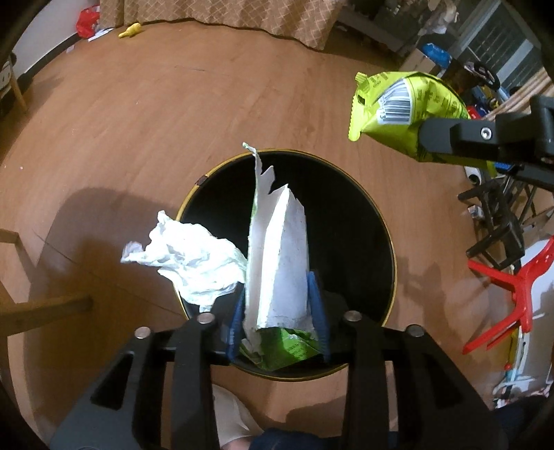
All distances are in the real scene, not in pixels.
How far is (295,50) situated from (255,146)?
928 millimetres

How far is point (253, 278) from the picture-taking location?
0.103 meters

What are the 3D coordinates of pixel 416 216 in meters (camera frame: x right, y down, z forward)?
(0.528, -0.031, 0.692)

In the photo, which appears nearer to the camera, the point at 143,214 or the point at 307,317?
the point at 307,317

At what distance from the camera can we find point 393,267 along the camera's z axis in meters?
0.230

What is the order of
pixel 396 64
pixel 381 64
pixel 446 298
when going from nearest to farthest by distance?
pixel 446 298, pixel 381 64, pixel 396 64

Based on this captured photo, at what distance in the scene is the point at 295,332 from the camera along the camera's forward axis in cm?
9.6

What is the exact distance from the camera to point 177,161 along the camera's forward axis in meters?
0.484

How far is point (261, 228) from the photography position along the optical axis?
0.402 feet

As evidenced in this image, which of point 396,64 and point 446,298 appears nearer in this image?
point 446,298

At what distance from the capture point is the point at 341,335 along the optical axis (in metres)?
0.068

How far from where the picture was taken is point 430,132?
0.078 metres

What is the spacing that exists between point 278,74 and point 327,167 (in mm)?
785

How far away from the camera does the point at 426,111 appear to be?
7.3 centimetres

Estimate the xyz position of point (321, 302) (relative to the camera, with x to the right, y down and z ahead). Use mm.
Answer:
(19, 34, 88)

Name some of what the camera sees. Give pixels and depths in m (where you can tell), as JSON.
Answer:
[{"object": "floor", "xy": [138, 121], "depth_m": 0.494}, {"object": "torn carton", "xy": [277, 256], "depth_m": 0.107}, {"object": "curtain", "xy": [242, 17]}, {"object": "round bin", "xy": [363, 214], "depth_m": 0.269}]

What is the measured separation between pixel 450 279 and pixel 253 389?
33.17 inches

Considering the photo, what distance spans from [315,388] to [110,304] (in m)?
0.489
